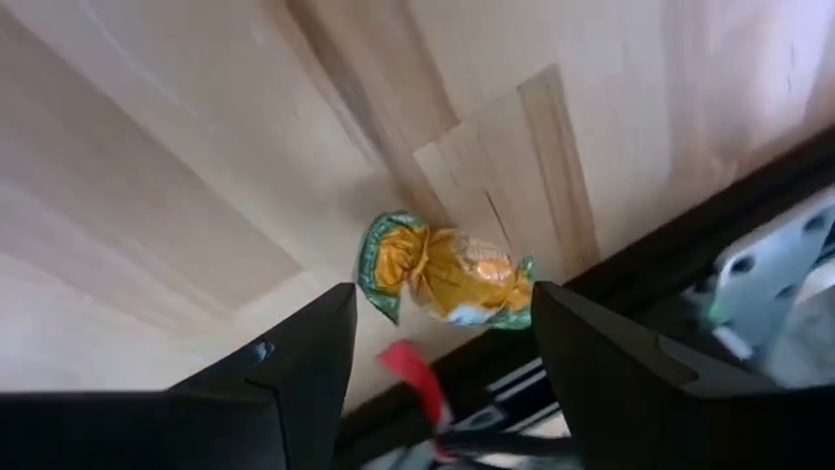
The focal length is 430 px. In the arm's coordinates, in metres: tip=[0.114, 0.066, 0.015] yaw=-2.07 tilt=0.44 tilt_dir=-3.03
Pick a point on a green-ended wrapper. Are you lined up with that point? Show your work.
Green-ended wrapper: pixel (442, 273)
Where the gripper would land: (451, 291)
Offset right in the picture ≈ -0.001 m
Offset up in the picture ≈ 0.003 m
Picture right, in the arm's axes = (cos(yaw), sin(yaw)) = (cos(-2.07), sin(-2.07)) = (-0.479, -0.878)
Picture up, in the arm's axes = (-sin(yaw), cos(yaw)) = (0.878, -0.479)
Move = offset right · picture right + offset up · picture up = -0.001 · (-0.479, -0.878) + 0.003 · (0.878, -0.479) = (0.003, -0.001) m
New position = tip + move = (0.114, 0.066) + (0.003, -0.001) = (0.117, 0.065) m
Distance to move = √(0.003² + (-0.001)²) = 0.003 m
Lined up (within 0.02 m)? 0.003 < 0.02, so yes
